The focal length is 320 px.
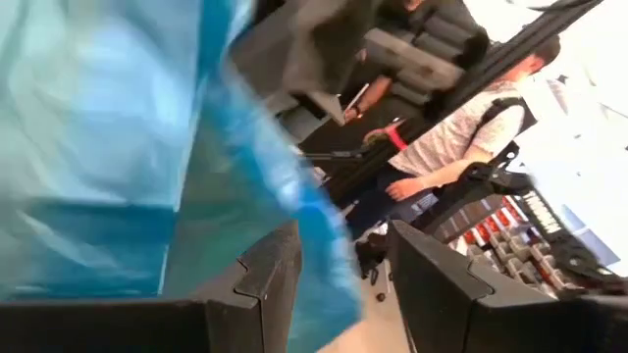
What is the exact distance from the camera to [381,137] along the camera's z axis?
587 millimetres

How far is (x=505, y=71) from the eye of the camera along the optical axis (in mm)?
492

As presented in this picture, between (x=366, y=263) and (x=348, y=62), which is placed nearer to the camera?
(x=348, y=62)

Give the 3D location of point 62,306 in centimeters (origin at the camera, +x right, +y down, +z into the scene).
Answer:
(-2.7, 1.4, 3.4)

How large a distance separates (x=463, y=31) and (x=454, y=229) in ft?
8.549

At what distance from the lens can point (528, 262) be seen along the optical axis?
8.927 feet

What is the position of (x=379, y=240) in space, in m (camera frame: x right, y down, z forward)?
(0.151, 0.145, 0.763)

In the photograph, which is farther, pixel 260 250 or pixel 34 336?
pixel 260 250

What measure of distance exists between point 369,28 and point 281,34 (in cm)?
4.7

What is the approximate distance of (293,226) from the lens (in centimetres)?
9.8

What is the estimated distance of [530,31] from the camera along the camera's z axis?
1.537 feet

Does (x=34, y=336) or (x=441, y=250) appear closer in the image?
(x=34, y=336)

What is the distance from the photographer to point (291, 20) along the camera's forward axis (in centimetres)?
12.0

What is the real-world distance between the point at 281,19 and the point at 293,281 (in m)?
0.094

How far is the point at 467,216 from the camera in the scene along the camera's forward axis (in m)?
2.483

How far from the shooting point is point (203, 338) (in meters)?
0.036

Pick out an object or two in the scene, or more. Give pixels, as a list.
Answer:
- thin blue plastic bag (119, 147)
